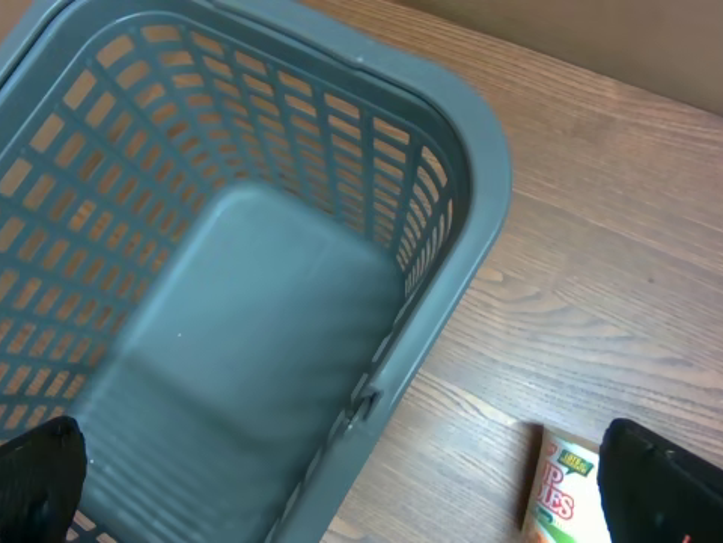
Which is farther away in this picture, the point at (97, 195) or the point at (76, 371)?
Answer:
the point at (76, 371)
I want the depth gap: how far behind the point at (161, 128) is the point at (386, 294)?
Answer:
about 4.0in
Determine whether the point at (690, 217) is positioned farther from the camera than the point at (689, 477). (Y/N)
Answer:
Y
How far does the camera sit from the point at (297, 481)?
Answer:
about 17.8in
Could you tell me how far apart the point at (690, 217) and the point at (97, 195) really are?
Answer:
about 21.9in
Measure how far the point at (297, 481) and the point at (76, 371) are from each other.
Answer:
about 9.3in
